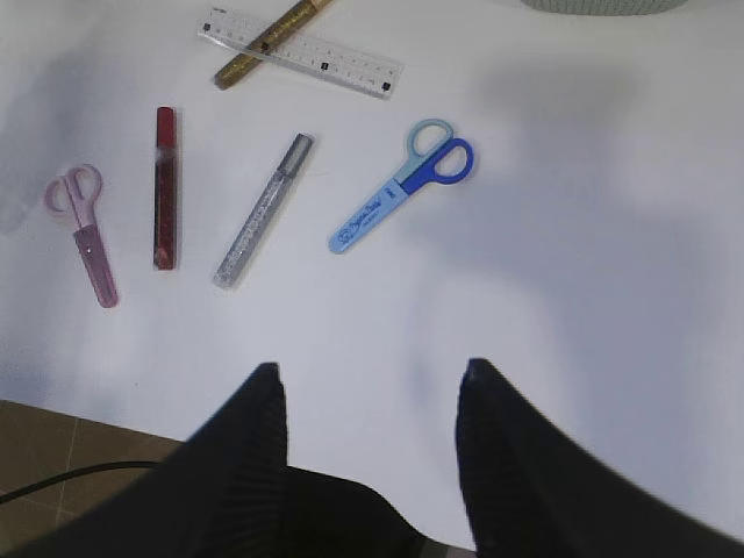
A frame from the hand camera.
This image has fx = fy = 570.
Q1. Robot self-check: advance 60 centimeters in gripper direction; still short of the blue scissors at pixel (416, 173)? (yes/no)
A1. No

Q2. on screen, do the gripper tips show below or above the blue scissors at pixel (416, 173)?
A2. Below

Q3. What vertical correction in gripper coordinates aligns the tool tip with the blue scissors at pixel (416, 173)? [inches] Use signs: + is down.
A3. +1.6

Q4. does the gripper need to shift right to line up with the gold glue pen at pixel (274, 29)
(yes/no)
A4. No

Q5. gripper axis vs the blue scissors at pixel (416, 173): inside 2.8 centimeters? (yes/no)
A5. No

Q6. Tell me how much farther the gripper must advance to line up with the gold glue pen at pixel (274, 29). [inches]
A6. 14.9

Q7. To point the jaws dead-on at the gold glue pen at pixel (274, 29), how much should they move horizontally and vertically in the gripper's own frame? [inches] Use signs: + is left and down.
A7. (+2.6, -2.0)

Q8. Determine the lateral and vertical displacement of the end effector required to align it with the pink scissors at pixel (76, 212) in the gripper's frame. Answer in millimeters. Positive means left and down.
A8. (+234, +89)

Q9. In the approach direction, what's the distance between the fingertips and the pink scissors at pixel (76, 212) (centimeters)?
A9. 35.2

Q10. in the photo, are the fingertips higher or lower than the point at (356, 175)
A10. Lower

